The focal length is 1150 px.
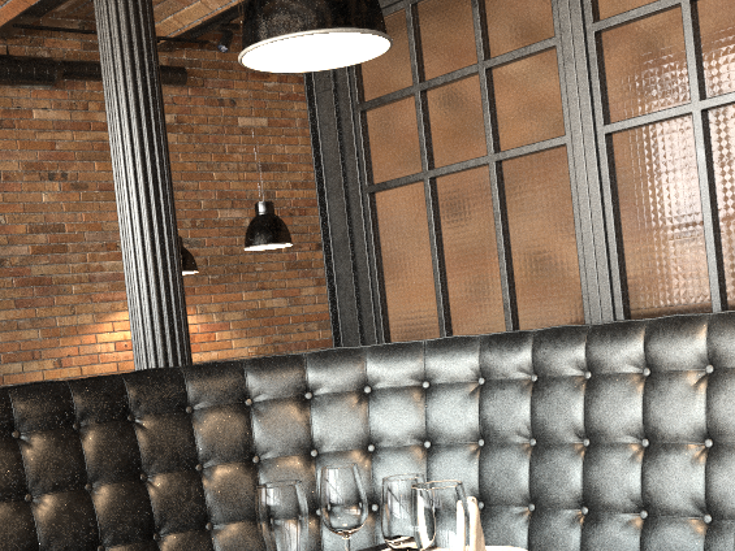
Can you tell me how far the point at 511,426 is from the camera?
3.14 meters

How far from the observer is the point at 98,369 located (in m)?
8.09

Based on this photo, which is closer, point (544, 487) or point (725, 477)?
point (725, 477)

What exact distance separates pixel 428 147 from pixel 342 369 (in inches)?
39.1

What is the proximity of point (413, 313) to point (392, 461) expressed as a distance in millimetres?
920

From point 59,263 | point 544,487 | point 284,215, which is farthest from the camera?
point 284,215

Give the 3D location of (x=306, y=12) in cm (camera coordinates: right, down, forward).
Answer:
(-11, -46, 206)

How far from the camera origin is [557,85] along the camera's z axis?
142 inches

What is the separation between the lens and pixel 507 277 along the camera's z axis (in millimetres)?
3785

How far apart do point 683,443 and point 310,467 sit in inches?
44.7

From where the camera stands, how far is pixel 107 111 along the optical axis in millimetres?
3968

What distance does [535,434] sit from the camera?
3.09 metres

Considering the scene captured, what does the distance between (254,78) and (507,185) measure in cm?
578

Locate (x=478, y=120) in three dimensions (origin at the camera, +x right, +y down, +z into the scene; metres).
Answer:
(0.36, -0.51, 3.87)

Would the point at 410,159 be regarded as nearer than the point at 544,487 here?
No

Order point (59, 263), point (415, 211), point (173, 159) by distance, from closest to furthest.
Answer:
1. point (415, 211)
2. point (59, 263)
3. point (173, 159)

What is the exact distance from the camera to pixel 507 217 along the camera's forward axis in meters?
3.79

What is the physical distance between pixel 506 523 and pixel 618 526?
366mm

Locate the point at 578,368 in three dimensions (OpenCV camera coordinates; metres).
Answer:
(0.55, 0.24, 3.01)

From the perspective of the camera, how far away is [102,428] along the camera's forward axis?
126 inches

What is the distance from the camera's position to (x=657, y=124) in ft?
11.0

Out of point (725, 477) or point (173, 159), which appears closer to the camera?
point (725, 477)

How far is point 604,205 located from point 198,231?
222 inches
